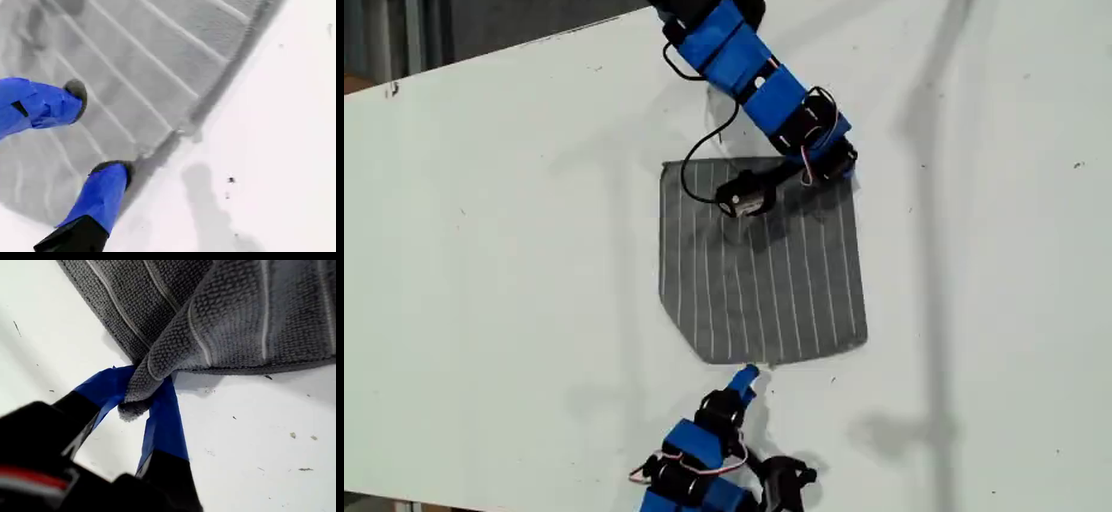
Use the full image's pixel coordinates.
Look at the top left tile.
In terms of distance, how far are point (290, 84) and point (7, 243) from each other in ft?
0.82

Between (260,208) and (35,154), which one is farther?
(35,154)

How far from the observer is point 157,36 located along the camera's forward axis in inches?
8.39

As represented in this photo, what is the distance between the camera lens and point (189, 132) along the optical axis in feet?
0.65

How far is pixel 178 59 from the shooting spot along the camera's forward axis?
0.20m

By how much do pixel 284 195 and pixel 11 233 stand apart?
22.4cm

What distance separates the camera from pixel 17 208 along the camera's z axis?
27.6 centimetres

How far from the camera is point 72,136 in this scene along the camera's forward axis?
9.57 inches

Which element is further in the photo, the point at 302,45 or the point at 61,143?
the point at 61,143

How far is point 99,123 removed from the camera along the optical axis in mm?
229

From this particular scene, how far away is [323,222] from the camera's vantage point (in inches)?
6.07

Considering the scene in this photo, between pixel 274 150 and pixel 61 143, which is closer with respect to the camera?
pixel 274 150

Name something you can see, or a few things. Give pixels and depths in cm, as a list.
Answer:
- striped towel [148,38]: 21.7 cm

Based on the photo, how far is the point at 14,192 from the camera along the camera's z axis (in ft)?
0.92

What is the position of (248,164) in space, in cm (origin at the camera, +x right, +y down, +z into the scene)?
(4.0, 1.9, 17.6)

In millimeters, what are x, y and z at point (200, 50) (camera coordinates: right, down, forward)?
(18, -42, 196)

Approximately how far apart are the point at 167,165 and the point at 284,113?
0.07 m
